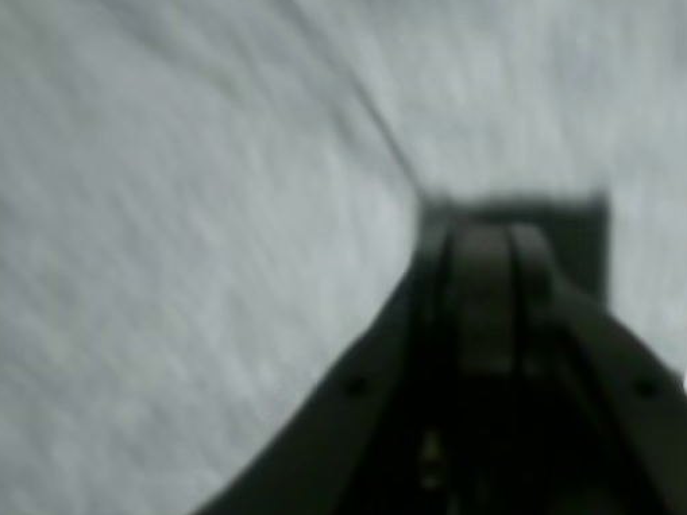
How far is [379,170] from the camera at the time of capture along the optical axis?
0.466 ft

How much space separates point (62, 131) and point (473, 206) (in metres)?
0.07

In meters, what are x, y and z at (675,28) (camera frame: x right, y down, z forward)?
(0.066, -0.046, 0.141)

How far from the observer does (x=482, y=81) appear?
0.14m

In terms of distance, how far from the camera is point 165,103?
0.14 meters

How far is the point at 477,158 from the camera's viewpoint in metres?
0.14

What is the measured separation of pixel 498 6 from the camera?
0.14m

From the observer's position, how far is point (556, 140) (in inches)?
5.59

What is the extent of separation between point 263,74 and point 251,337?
0.05 meters

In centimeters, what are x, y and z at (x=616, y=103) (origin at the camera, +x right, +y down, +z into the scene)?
(5.4, -3.1, 14.2)

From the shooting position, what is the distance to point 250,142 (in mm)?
142

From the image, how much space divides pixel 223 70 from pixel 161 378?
57 mm

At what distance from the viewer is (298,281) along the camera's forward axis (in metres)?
0.14

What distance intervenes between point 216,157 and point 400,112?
0.112 ft

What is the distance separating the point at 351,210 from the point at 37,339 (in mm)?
59

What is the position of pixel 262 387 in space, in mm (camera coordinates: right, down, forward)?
(-14, 25, 143)

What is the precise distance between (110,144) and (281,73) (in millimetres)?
32

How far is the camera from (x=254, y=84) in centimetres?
14.1
